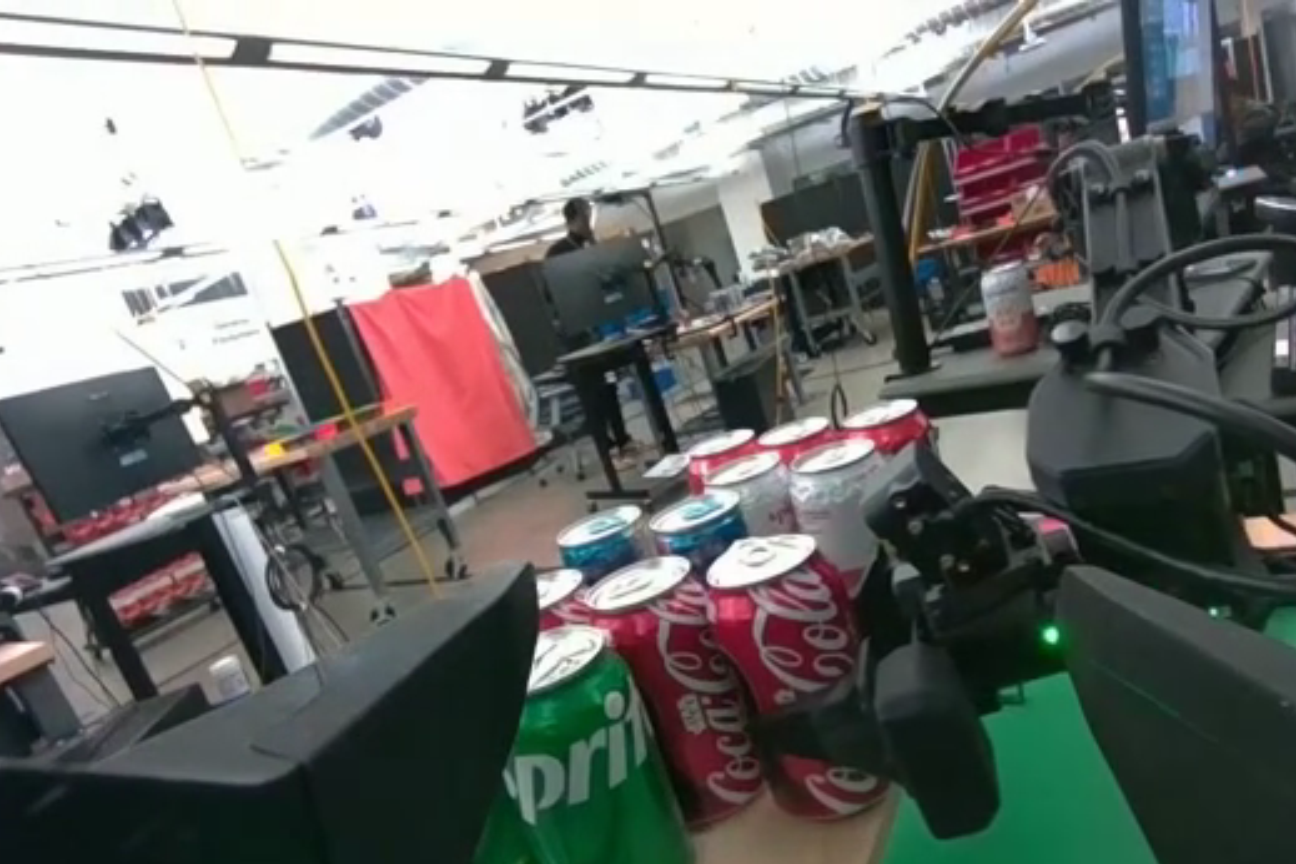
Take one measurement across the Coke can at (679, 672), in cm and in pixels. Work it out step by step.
True size ≈ 12.8 cm
Endpoints: (631, 568), (743, 807)
Size in pixels = √((743 − 631)² + (807 − 568)²) = 264 px
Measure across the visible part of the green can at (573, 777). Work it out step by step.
True size ≈ 6.0 cm
Endpoints: (513, 798), (655, 750)
Size in pixels = √((655 − 513)² + (798 − 750)²) = 150 px
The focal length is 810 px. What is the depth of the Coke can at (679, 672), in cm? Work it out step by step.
Depth = focal length × true size / size in pixels = 810 × 12.8 / 264 = 39.3 cm
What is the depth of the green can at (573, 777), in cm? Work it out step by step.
Depth = focal length × true size / size in pixels = 810 × 6.0 / 150 = 32.4 cm
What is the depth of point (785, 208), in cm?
550.9
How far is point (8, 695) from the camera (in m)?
2.210
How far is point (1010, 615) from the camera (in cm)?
32.2
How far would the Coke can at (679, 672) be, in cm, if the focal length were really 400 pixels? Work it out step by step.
Depth = focal length × true size / size in pixels = 400 × 12.8 / 264 = 19.4 cm
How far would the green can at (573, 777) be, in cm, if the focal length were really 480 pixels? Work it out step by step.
Depth = focal length × true size / size in pixels = 480 × 6.0 / 150 = 19.2 cm
